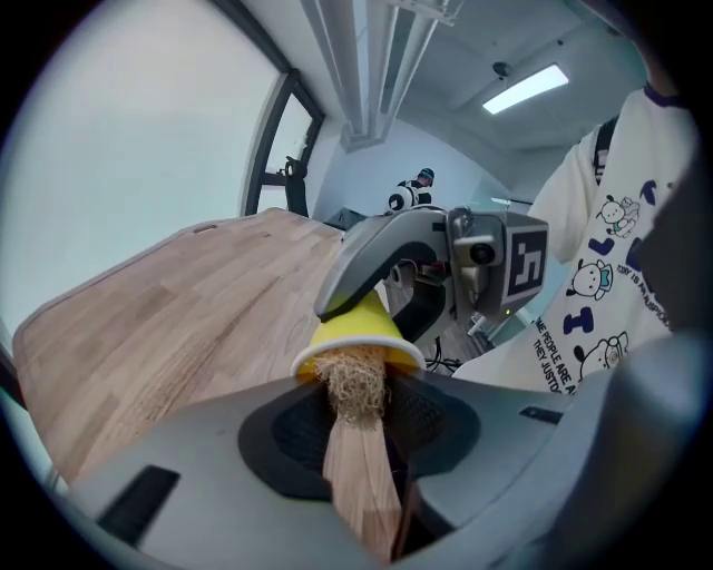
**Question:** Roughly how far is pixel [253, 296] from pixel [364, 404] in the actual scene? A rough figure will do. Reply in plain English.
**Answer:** The vector from pixel [253, 296] to pixel [364, 404] has a length of 36 centimeters.

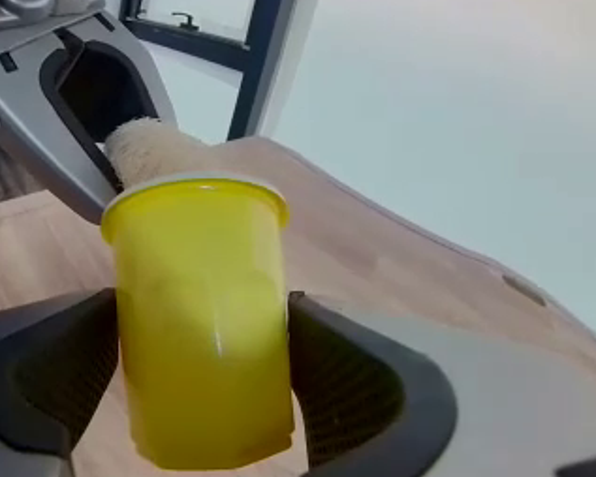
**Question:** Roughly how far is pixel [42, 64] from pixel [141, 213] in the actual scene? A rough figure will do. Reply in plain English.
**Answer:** The vector from pixel [42, 64] to pixel [141, 213] has a length of 9 centimeters.

